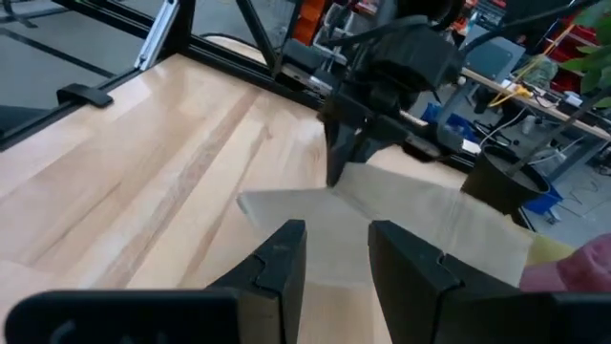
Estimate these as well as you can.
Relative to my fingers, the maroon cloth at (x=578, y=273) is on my right.
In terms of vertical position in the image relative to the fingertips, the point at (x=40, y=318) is further down.
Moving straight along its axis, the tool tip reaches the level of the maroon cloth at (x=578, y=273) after 0.169 metres.
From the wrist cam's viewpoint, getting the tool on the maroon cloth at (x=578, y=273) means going down.
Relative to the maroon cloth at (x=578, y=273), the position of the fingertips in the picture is higher.
